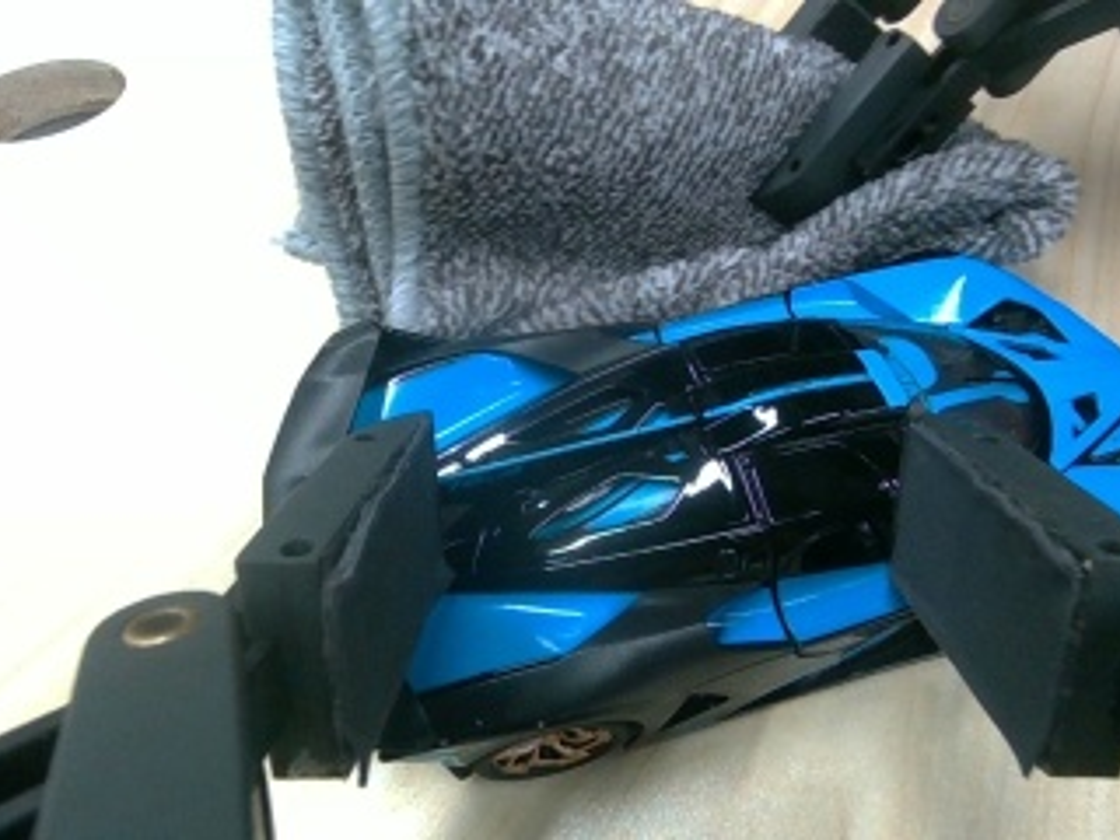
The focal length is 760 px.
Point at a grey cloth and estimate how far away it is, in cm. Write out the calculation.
Pixel: (540, 141)
Edge pixels: (299, 168), (1065, 168)
Apparent span = 1065 - 299 = 766 px
Real span ≈ 14.1 cm
Depth = focal length · real span / apparent span = 760 · 14.1 / 766 = 14.0 cm
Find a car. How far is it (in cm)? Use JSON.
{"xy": [670, 453], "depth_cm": 11.2}
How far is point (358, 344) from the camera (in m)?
0.117
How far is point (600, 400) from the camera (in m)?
0.118
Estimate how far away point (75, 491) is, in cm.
14.5
